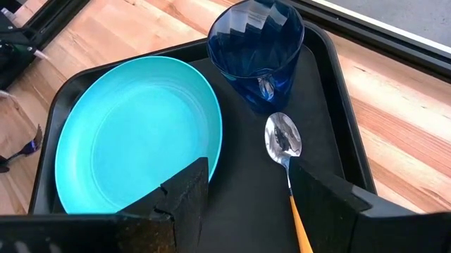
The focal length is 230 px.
Prompt: Tell me whether the plate at pixel (143, 126) needs to go down or up in the image to reach the cup at pixel (256, 34).
Response: up

Prompt: Look at the plate at pixel (143, 126): is the spoon at pixel (282, 137) to its left or its right in the photo?
Response: right

Prompt: On screen, must the spoon at pixel (282, 137) move down or up to reach the cup at pixel (256, 34)?
Response: up

Prompt: Left or right: which way does the plate at pixel (143, 126) travel to reach the cup at pixel (256, 34) in this shot?
Response: right

